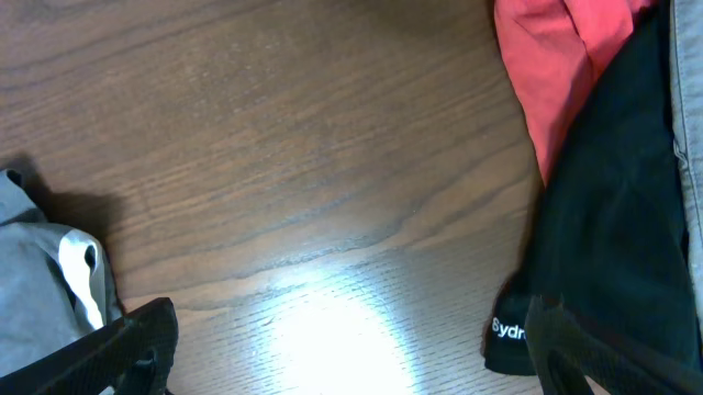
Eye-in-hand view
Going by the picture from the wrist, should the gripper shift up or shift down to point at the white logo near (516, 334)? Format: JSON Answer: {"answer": "down"}
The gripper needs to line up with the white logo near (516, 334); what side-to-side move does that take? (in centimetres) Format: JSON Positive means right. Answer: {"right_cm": 12.0}
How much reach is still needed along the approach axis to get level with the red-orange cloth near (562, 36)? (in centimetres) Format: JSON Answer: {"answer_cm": 17.8}
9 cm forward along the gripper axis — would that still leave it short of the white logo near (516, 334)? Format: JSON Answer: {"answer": true}
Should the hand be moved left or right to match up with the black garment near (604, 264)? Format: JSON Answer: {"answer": "right"}
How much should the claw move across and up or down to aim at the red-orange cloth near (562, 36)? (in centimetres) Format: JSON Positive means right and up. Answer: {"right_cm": 13.7, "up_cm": 7.0}
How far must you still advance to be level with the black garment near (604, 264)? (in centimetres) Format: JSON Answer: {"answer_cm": 12.9}
